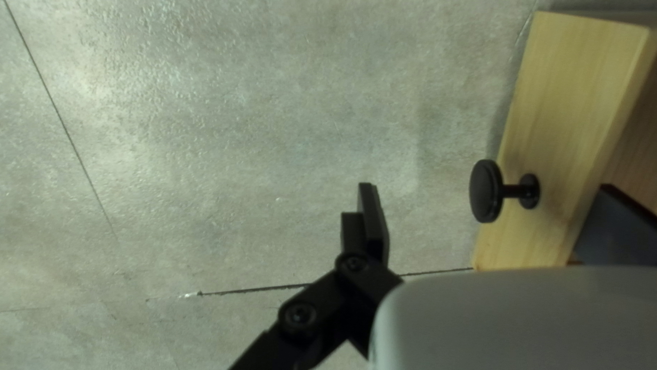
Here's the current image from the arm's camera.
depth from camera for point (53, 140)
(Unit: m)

0.201 m

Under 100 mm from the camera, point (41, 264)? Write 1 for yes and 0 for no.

0

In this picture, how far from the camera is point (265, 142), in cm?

20.6 cm

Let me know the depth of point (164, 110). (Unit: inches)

7.7 in

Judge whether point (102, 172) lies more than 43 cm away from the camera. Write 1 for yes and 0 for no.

0

